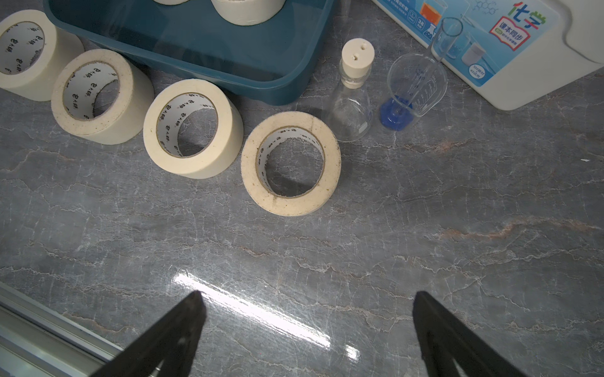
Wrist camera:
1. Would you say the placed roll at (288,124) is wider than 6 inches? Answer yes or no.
no
